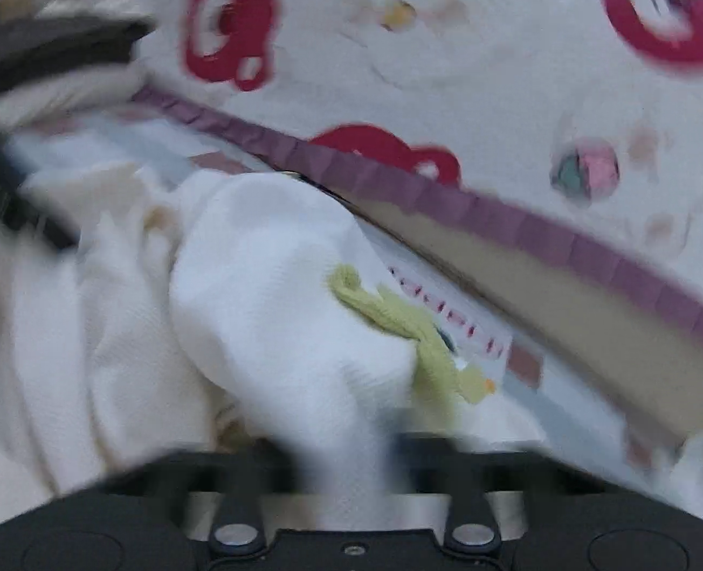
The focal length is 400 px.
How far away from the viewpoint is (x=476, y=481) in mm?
67

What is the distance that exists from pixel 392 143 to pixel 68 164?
0.386 m

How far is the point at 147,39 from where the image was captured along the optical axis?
0.560 meters

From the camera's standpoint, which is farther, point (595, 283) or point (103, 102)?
point (103, 102)

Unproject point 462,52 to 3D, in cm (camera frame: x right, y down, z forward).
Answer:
(12.7, -27.1, 38.8)

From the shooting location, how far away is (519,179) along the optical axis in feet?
1.321

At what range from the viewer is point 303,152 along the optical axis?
50.3 cm

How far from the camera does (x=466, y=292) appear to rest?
17.83 inches

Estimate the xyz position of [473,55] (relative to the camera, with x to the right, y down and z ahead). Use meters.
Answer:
(0.138, -0.266, 0.384)

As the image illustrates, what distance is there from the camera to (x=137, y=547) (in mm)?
44

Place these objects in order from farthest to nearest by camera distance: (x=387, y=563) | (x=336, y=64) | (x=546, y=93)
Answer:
(x=336, y=64) → (x=546, y=93) → (x=387, y=563)

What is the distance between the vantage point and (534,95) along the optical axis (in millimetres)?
370

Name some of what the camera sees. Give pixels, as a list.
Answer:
- white garment (273,300)

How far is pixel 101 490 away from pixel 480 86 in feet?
1.539

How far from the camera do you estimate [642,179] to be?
33.8 centimetres

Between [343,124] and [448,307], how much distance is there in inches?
10.29

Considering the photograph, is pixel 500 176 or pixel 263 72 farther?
pixel 263 72

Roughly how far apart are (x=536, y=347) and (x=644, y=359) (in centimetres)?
15.1
